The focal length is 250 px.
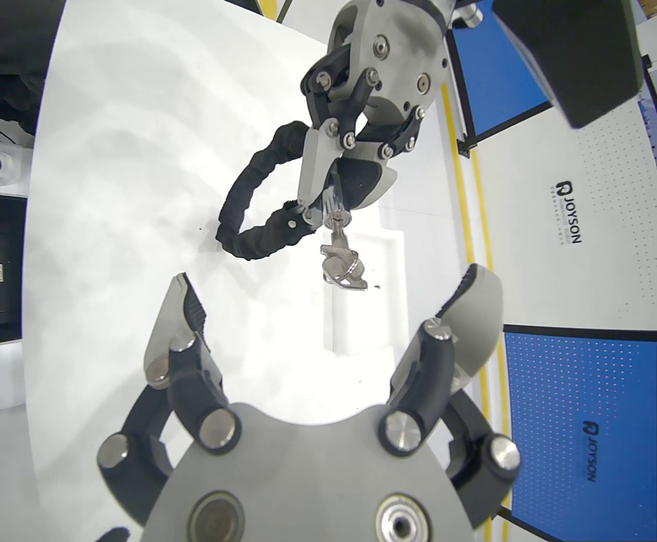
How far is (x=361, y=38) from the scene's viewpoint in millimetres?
122

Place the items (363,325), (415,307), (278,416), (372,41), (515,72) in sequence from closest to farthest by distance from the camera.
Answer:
(372,41) → (278,416) → (363,325) → (415,307) → (515,72)

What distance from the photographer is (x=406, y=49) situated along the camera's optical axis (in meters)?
0.14

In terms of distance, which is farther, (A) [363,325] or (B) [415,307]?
(B) [415,307]

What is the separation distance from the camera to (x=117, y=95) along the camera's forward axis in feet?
1.12

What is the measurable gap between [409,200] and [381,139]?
160.4cm

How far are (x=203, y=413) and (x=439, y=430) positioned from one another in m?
2.01

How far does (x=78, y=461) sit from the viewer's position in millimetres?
264

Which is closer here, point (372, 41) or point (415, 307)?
point (372, 41)

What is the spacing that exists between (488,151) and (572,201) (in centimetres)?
75.7

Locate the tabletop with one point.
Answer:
[251,205]

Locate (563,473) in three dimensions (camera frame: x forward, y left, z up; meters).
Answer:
(1.458, -1.680, -1.512)

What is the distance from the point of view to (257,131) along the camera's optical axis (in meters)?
0.45

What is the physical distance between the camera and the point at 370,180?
164 millimetres

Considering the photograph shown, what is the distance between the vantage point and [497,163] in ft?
6.63

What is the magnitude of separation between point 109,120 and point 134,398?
388 mm

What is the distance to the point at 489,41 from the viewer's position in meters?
1.80

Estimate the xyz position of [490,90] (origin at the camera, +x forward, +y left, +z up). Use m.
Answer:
(1.841, -1.335, 1.316)
